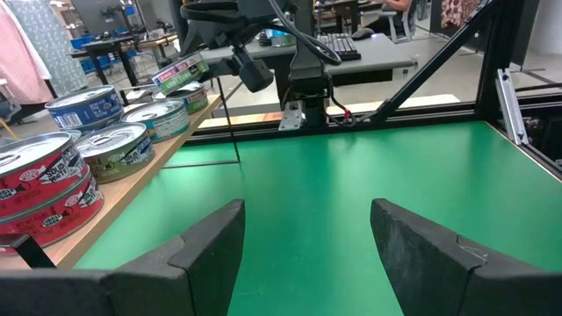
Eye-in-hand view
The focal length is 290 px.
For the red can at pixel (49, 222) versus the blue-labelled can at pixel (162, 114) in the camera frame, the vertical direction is down.
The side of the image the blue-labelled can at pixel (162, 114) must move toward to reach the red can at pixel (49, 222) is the left.
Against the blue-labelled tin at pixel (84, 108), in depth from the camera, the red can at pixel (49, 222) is closer.
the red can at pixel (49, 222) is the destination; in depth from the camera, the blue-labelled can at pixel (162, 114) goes closer
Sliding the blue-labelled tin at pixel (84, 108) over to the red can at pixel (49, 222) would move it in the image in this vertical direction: down.
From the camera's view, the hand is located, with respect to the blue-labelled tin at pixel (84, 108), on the right.
